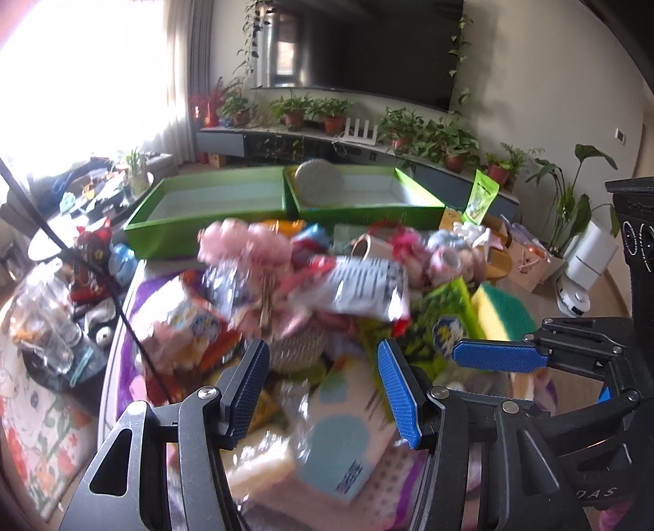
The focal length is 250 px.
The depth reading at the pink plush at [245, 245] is 0.211m.
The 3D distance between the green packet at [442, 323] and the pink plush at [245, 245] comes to 0.195m.
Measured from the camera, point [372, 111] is 1.444m away.
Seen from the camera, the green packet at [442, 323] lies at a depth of 0.222m.
